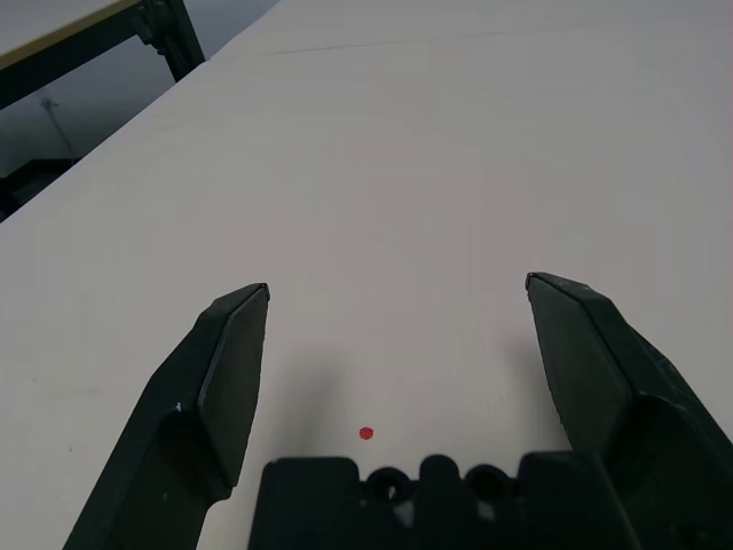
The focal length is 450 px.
[request] When you look at this picture and think about how far things are from the camera, which would you say is nearer, pixel <605, 376> or pixel <218, 521>?
[reply] pixel <605, 376>
[request] What's the depth to pixel <205, 456>? Give it in cm.
[reply] 8.2
[request] how far apart pixel <218, 490> and pixel <605, 376>
Give it in cm.
[reply] 7.7
[request] Along the viewing direction, how far away is pixel <652, 407>? Give it in cm.
[reply] 7.3
